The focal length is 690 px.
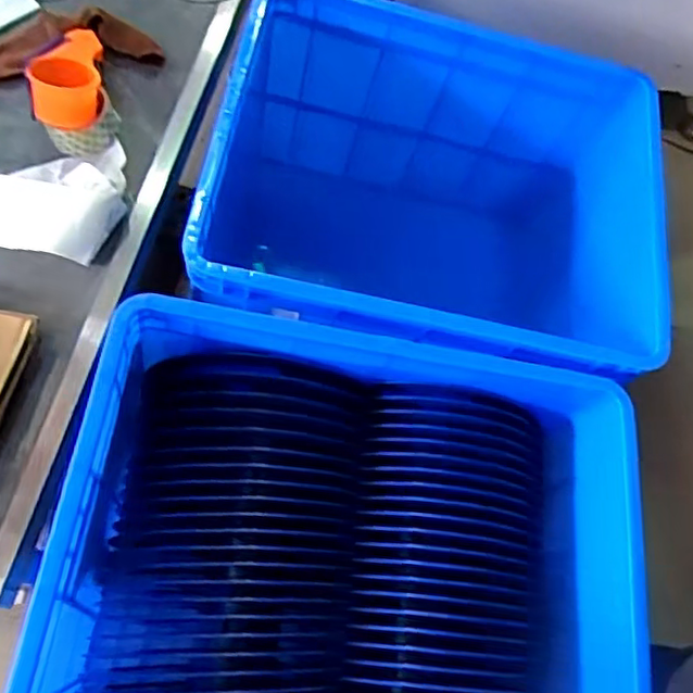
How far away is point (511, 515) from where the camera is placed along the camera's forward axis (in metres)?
0.807

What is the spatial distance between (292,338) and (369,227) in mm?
690

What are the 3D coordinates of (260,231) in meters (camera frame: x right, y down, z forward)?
(-0.179, -0.238, 1.421)

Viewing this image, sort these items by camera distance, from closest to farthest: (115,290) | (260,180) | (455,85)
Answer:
(115,290)
(455,85)
(260,180)

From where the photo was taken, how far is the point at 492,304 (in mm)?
1440

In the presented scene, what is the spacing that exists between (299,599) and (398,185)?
0.825 metres

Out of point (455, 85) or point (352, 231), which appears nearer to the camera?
point (455, 85)

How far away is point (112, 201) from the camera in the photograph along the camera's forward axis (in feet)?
2.551

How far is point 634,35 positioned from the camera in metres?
1.259

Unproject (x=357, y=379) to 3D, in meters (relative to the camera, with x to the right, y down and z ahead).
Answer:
(0.013, 0.039, 0.807)

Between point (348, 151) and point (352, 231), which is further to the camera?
point (352, 231)

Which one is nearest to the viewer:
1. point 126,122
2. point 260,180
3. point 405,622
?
point 405,622

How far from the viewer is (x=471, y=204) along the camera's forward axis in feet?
4.248

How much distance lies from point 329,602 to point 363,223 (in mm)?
838

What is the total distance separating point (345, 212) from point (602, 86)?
521 millimetres

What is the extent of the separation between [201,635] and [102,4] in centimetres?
84.3

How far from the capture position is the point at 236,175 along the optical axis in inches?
52.15

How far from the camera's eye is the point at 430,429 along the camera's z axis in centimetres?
79.9

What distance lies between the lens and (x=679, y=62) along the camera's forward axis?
1.312m

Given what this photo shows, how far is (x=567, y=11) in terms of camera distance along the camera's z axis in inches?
48.45

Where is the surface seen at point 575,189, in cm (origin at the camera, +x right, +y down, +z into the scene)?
(40.8, -28.0, 122.2)

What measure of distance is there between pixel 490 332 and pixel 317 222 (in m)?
0.668

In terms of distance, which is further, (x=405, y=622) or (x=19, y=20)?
(x=19, y=20)
